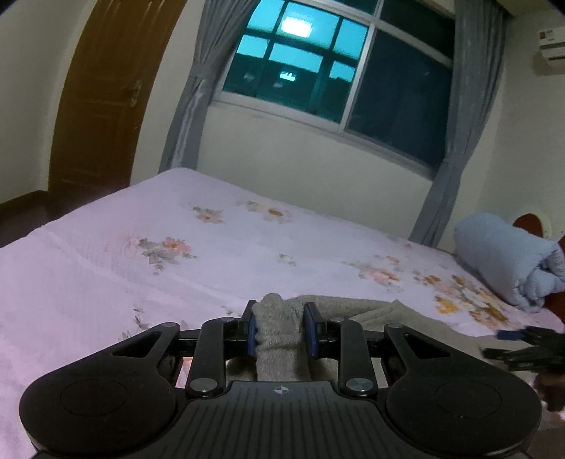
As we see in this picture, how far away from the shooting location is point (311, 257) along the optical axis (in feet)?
2.040

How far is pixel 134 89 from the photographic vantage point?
1319 millimetres

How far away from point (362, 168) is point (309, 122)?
0.438m

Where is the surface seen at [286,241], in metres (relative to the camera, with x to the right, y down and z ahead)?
(0.010, 0.032, 0.678)

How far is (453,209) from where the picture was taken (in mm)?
1609

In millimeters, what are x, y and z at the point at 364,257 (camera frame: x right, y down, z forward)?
(236, 79, 739)

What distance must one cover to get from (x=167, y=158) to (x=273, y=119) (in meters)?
0.648

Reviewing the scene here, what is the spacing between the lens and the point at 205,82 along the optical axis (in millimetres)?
1273

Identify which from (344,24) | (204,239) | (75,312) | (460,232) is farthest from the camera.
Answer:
(344,24)

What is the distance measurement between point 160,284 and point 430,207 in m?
1.766

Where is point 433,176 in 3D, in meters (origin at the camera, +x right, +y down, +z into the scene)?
(1.069, -0.389, 1.662)

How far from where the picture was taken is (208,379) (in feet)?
0.199

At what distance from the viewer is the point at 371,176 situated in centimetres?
160.6

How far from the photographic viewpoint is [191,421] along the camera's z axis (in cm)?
4.5

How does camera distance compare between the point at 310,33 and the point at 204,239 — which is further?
the point at 310,33

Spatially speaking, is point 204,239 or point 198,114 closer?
point 204,239

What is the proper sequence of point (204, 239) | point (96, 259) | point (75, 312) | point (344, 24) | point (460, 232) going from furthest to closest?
1. point (344, 24)
2. point (460, 232)
3. point (204, 239)
4. point (96, 259)
5. point (75, 312)

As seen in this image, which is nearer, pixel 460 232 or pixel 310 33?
pixel 460 232

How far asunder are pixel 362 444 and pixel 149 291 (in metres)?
0.343

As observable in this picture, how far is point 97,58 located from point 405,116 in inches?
84.65

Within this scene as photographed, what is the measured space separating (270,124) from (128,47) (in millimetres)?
1127

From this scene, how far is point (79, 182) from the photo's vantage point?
1.448 m

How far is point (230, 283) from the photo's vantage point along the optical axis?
412 millimetres
